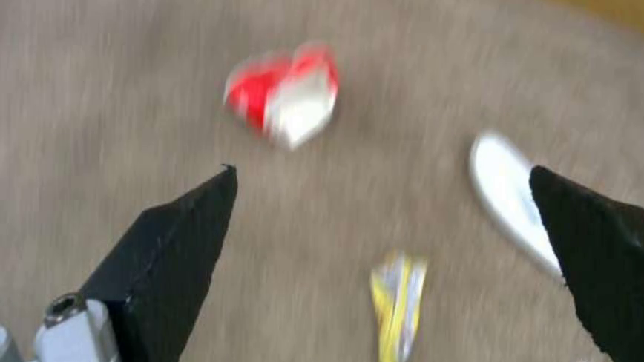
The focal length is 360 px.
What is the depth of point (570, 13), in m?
0.786
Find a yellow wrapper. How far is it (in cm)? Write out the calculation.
Position in the image: (398, 308)
Edge pixels: (375, 314), (419, 320)
Size in pixels = sqrt((419 - 375)**2 + (320 - 314)**2) = 44 px
True size ~ 5.2 cm
Distance from the camera = focal length * true size / size in pixels = 360 * 5.2 / 44 = 42.5 cm
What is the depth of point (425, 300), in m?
0.428
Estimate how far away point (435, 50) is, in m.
0.634
